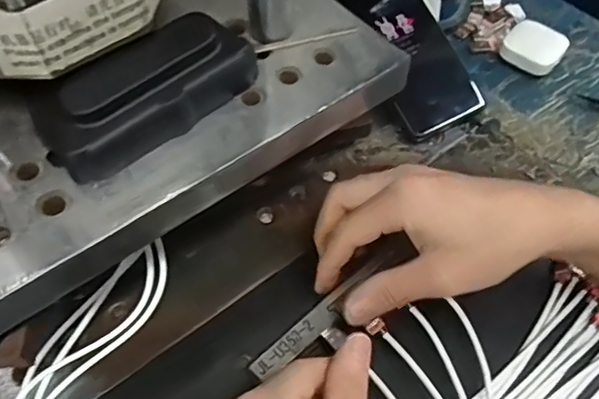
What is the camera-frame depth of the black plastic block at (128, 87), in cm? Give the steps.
Edge pixels: (45, 145), (251, 45)
Actual size across the line of sight ≈ 11.0 cm
Apparent size = √((251 − 45)² + (145 − 45)²) = 229 px
Focal length ≈ 530 px
Distance = focal length × actual size / apparent size = 530 × 11.0 / 229 = 25.5 cm
